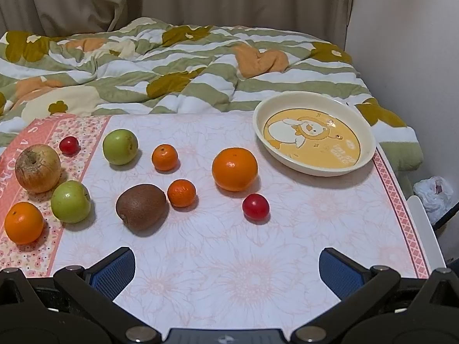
[request] If the image were mirrored left to right before planning, on which side, right or left, would the bowl at pixel <316, 134> appear?
[reply] left
[request] Would a gripper starting at the left edge of the image have less or more risk of hitting the bowl at pixel <316, 134> than one at the right edge?
[reply] less
